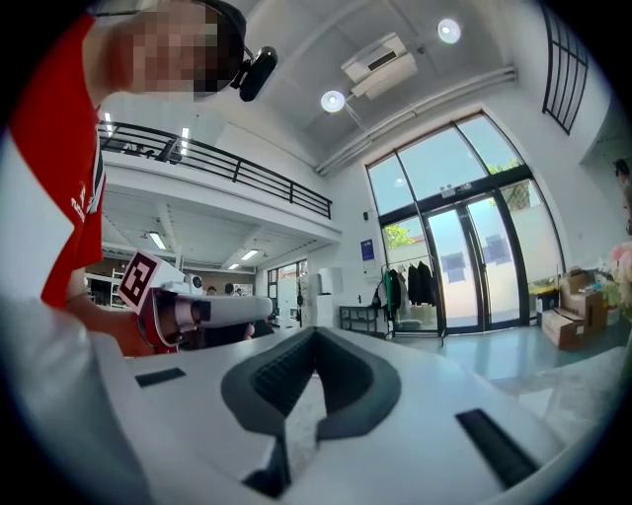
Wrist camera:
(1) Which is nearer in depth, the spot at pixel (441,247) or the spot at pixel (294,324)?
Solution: The spot at pixel (441,247)
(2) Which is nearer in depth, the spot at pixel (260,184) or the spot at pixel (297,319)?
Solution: The spot at pixel (260,184)
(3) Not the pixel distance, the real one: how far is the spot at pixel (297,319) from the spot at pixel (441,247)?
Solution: 3.86 metres
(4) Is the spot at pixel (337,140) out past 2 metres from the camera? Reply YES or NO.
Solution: YES
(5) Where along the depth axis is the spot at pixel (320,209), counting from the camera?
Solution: 3.94 metres
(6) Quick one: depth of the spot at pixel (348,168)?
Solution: 3.94 metres
